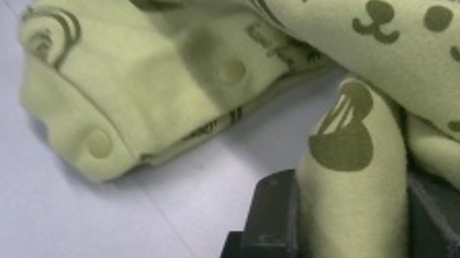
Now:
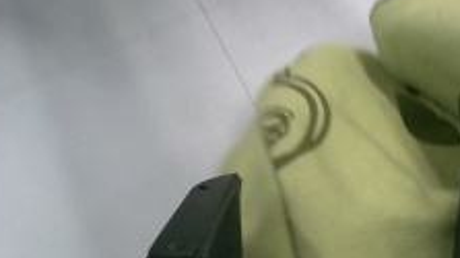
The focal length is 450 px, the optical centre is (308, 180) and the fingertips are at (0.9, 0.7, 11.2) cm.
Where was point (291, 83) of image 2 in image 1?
[37, 13]
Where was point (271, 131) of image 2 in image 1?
[39, 48]
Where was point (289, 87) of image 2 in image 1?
[37, 16]
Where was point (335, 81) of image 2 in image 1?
[71, 0]
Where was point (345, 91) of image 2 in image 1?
[82, 3]
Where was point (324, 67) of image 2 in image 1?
out of view
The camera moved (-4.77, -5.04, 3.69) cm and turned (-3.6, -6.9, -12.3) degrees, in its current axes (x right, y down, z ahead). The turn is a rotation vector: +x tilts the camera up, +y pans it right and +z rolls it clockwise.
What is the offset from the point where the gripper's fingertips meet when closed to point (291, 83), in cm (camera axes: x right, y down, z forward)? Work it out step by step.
Match in image 1: (37, 13)
Lens distortion: small
Without the rotation = (37, 13) rotated by (3.6, 6.9, 12.3) degrees = (142, -56)
Shift in x = 142 − 291 = -149 px
Pixels from centre = 142 − 308 = -166 px
Depth = (focal length × move right − pixels from centre × move ahead) ÷ shift = (450 × (-4.77) − (-166) × 3.69) ÷ (-149) = (-2146.5 − (-612.54)) ÷ (-149) = -1533.96 ÷ (-149) = 10.3 cm
Right of the camera = (x − centre x) × depth ÷ focal length = (291 − 308) × 10.3 ÷ 450 = -0.4 cm
Down from the camera = (y − centre y) × depth ÷ focal length = (83 − 180) × 10.3 ÷ 450 = -2.2 cm
Offset = (right, down, depth) − fingertips = (-0.4, -2.2, 10.3) − (0.9, 0.7, 11.2) = (-1.3, -2.9, -0.9) cm
Between the fingers? no
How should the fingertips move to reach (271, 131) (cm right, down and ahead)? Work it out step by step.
Match in image 1: (39, 48)
Lens distortion: small
Without the rotation = (39, 48) rotated by (3.6, 6.9, 12.3) degrees = (137, -22)
Shift in y = -22 − 131 = -153 px
Pixels from centre = -22 − 180 = -202 px
Depth = (focal length × move down − pixels from centre × move ahead) ÷ shift = (450 × (-5.04) − (-202) × 3.69) ÷ (-153) = (-2268 − (-745.38)) ÷ (-153) = -1522.62 ÷ (-153) = 10.0 cm
Right of the camera = (x − centre x) × depth ÷ focal length = (271 − 308) × 10.0 ÷ 450 = -0.8 cm
Down from the camera = (y − centre y) × depth ÷ focal length = (131 − 180) × 10.0 ÷ 450 = -1.1 cm
Offset = (right, down, depth) − fingertips = (-0.8, -1.1, 10.0) − (0.9, 0.7, 11.2) = (-1.7, -1.8, -1.2) cm
Between the fingers? no
